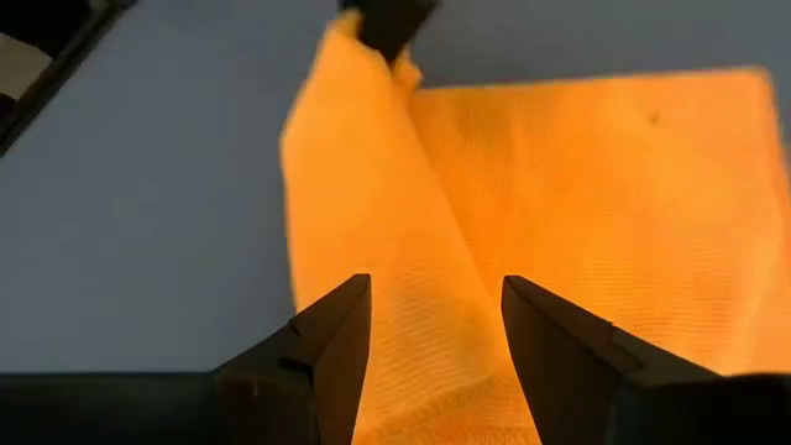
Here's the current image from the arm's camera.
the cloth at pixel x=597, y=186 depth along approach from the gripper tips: 7.1 cm.
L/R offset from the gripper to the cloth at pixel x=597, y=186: Right: 7.4 cm.
